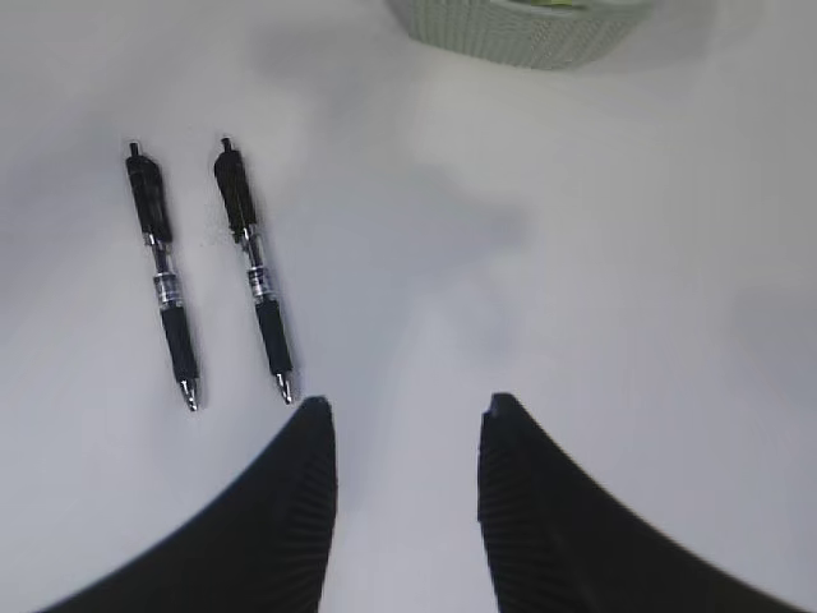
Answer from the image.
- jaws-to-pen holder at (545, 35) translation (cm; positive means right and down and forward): (7.3, -5.6, 22.8)
